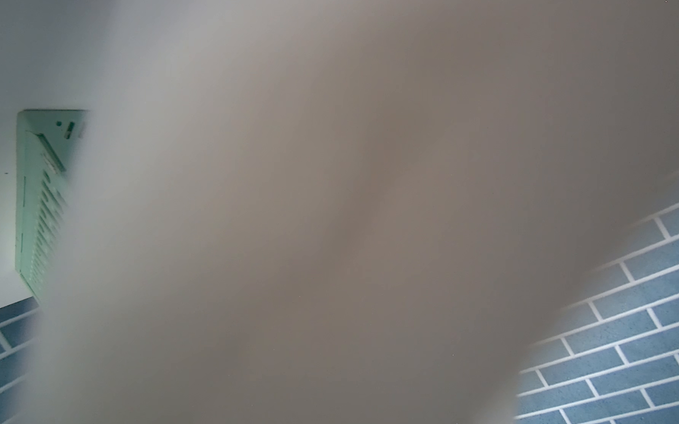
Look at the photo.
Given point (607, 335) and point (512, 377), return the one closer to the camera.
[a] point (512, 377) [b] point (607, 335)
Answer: a
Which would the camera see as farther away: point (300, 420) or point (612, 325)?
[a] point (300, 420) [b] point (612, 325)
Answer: b
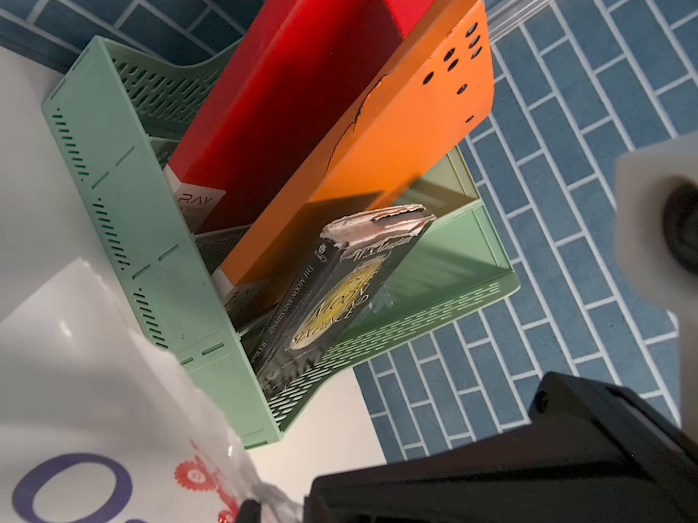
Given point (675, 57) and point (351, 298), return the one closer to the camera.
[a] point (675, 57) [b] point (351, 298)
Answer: b
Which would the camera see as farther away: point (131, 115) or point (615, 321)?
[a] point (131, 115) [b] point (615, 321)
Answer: b
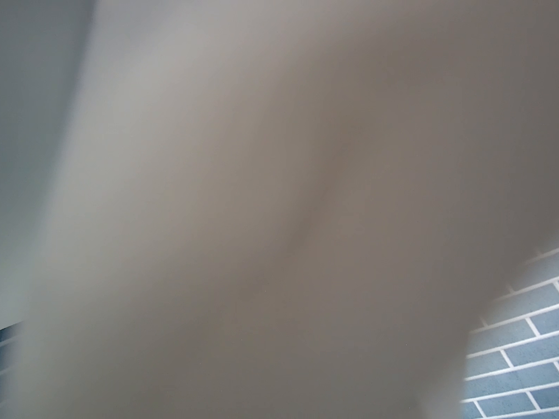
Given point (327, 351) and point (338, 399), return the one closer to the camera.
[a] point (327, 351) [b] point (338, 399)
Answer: a
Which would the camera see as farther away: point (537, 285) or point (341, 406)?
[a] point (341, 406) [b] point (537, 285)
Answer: b
